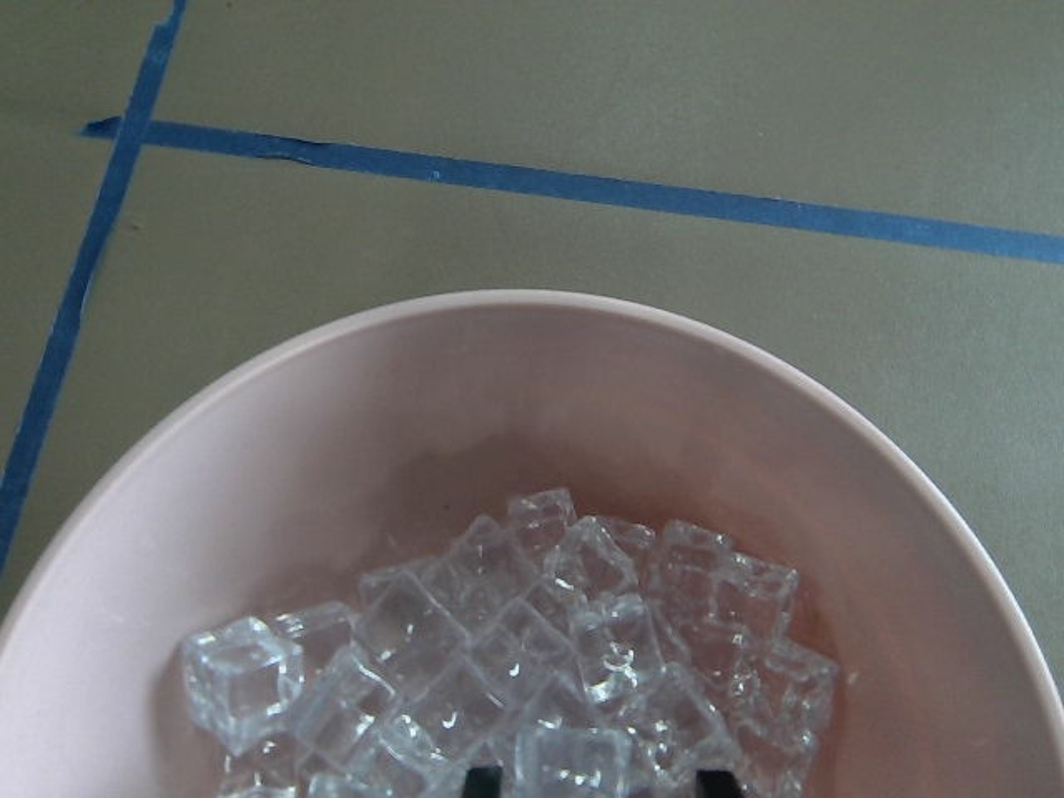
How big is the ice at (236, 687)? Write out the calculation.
Real size ~ 2.8 cm
Edge pixels: (188, 704), (302, 666)
Size in the image = sqrt((302 - 188)**2 + (704 - 666)**2) = 120 px
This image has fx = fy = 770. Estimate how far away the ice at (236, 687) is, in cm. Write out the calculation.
Distance = focal length * real size / size in the image = 770 * 2.8 / 120 = 18.0 cm
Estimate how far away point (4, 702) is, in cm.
14.3
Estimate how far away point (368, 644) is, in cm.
19.3
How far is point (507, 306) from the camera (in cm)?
15.9
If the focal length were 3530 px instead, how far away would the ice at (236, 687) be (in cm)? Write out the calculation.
Distance = focal length * real size / size in the image = 3530 * 2.8 / 120 = 82.4 cm
